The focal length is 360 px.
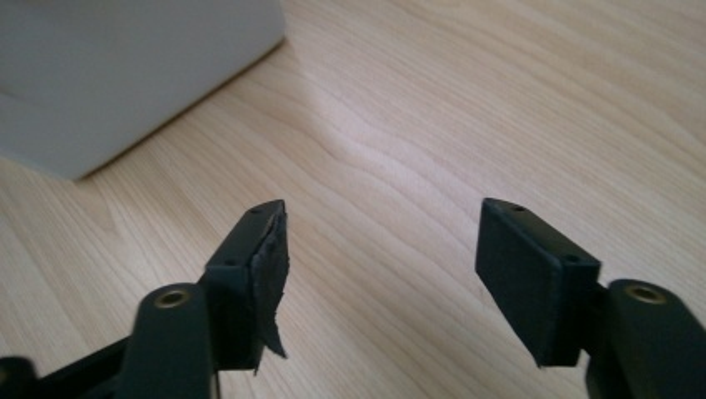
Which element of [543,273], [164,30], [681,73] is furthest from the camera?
[681,73]

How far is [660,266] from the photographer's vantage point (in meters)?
0.155

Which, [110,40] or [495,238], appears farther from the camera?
[110,40]

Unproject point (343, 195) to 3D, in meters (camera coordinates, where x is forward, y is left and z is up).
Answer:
(0.181, 0.004, 0.003)

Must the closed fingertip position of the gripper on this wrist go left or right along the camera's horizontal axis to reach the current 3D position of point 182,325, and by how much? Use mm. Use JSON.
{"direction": "left", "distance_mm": 37}

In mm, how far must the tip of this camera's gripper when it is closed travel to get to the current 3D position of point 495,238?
34

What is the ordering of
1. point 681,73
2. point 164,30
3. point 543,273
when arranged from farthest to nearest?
1. point 681,73
2. point 164,30
3. point 543,273

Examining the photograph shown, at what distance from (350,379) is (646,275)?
134 millimetres

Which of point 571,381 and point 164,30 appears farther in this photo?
point 164,30

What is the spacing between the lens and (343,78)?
0.208 m

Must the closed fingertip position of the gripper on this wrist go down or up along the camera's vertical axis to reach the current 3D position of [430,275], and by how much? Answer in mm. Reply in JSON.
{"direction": "down", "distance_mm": 25}

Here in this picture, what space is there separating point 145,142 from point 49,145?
0.044m

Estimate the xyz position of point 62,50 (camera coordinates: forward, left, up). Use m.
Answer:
(0.144, 0.116, 0.060)

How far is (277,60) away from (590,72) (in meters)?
0.176

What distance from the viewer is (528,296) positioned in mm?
78

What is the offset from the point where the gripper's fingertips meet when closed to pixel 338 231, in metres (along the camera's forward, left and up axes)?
(0.062, 0.015, -0.007)

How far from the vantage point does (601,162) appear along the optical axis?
17.4 cm

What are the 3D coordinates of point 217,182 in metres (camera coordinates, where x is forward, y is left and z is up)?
(0.190, 0.071, 0.010)

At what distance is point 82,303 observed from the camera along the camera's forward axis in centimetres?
17.3

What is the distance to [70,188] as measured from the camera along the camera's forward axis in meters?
0.198

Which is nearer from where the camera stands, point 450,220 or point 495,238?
point 495,238

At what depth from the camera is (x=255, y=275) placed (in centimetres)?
7.1

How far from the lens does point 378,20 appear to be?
222 mm

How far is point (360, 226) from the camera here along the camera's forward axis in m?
0.174

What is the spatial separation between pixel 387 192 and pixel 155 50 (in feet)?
0.420

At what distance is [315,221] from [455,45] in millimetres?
131
